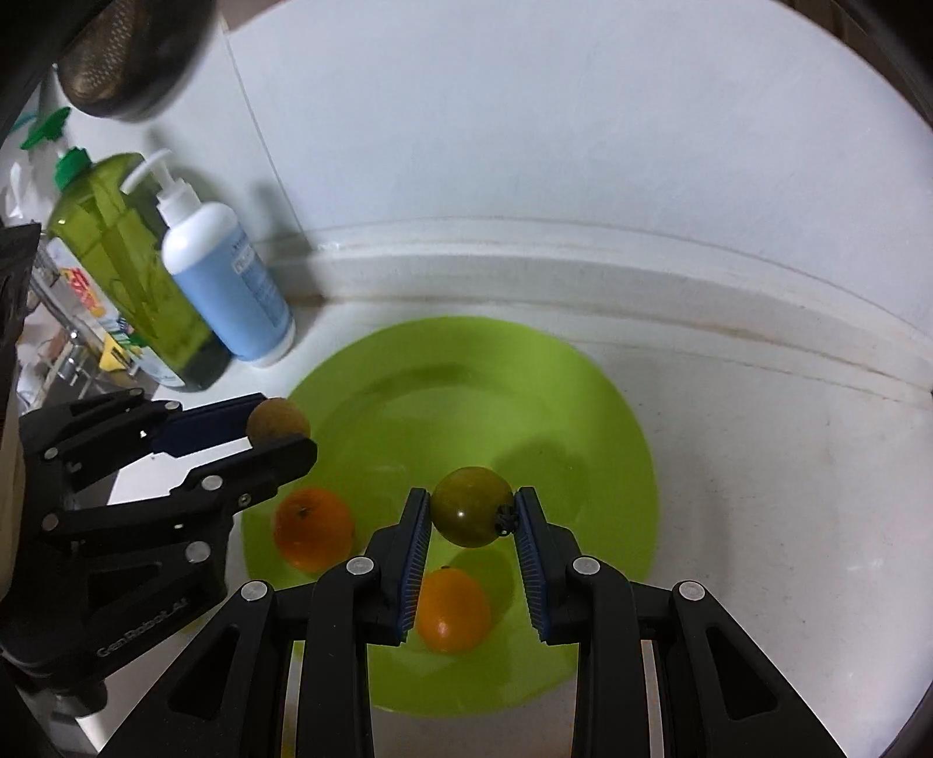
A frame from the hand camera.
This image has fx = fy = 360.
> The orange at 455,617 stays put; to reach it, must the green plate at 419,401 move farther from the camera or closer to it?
closer
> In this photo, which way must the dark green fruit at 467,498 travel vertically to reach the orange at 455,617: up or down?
down
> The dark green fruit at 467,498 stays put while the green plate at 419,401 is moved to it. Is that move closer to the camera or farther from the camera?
closer
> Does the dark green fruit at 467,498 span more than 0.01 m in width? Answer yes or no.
yes
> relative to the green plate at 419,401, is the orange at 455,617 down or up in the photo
down
